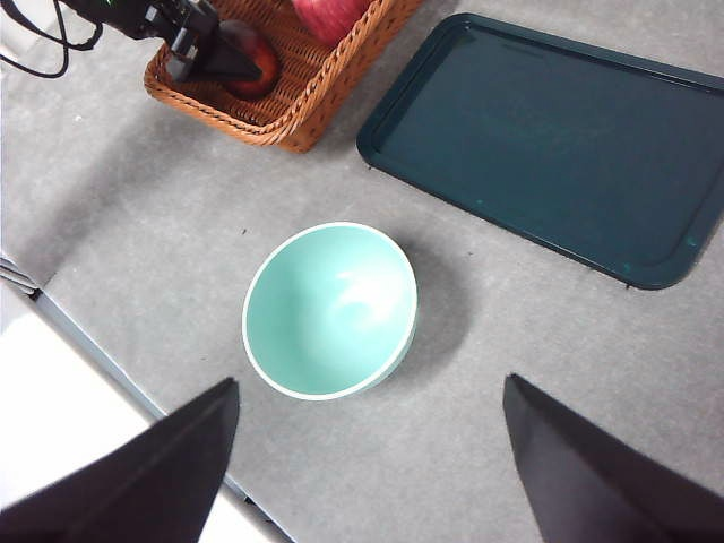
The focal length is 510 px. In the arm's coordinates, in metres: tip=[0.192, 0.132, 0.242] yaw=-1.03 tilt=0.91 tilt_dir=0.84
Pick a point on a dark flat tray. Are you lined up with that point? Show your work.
Dark flat tray: pixel (544, 136)
Where the gripper would land if lowered vertically: (496, 481)
Offset right in the image: about 0.062 m
Offset up in the image: about 0.236 m
Image right, in the arm's axes = (cos(yaw), sin(yaw)) = (cos(-1.03), sin(-1.03)) = (0.515, -0.857)
Image up, in the arm's axes = (-sin(yaw), cos(yaw)) = (0.857, 0.515)
Move = offset right * image right + offset up * image up = 0.062 * (0.515, -0.857) + 0.236 * (0.857, 0.515) = (0.234, 0.068) m
Goal = tip + move = (0.192, 0.132) + (0.234, 0.068) = (0.426, 0.200) m
Distance to move = sqrt(0.234^2 + 0.068^2) = 0.244 m
Lined up (within 0.02 m)? 0.244 >= 0.02, so no
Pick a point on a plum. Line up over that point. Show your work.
Plum: pixel (252, 54)
Where the gripper would land if lowered vertically: (496, 481)
Offset right in the image: about -0.167 m
Offset up in the image: about 0.346 m
Image right, in the arm's axes = (cos(yaw), sin(yaw)) = (cos(-1.03), sin(-1.03)) = (0.515, -0.857)
Image up, in the arm's axes = (-sin(yaw), cos(yaw)) = (0.857, 0.515)
Move = offset right * image right + offset up * image up = -0.167 * (0.515, -0.857) + 0.346 * (0.857, 0.515) = (0.211, 0.321) m
Goal = tip + move = (0.192, 0.132) + (0.211, 0.321) = (0.403, 0.453) m
Distance to move = sqrt(0.211^2 + 0.321^2) = 0.384 m
Lined up before moving (within 0.02 m)? 0.384 >= 0.02, so no
